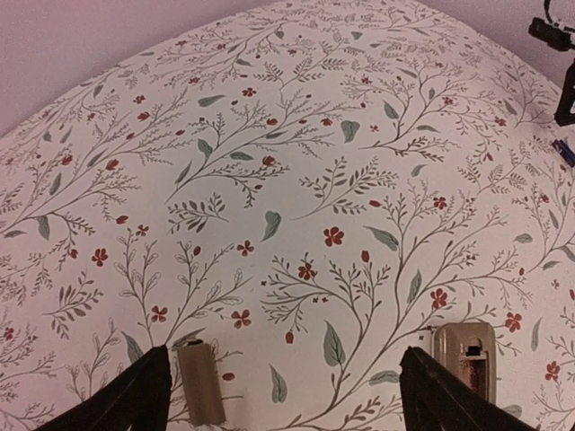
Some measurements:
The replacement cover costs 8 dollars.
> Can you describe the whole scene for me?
A pale surface printed with red flowers, leafy branches and grey-green leaves fills most of the view. Near the bottom are a flat tan piece and a tan case with an open compartment, close to two dark gripper fingers. Some dark objects are partly visible at the right edge.
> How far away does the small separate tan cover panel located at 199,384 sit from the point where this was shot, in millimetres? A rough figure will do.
Roughly 173 mm from the viewpoint.
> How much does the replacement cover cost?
The replacement cover costs 8 dollars.
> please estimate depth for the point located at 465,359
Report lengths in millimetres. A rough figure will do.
161 mm from the camera.
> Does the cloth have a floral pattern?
Yes, it does.
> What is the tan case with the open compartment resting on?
The patterned cloth
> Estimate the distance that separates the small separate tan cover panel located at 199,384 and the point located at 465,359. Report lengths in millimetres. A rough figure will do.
I get 175 mm.
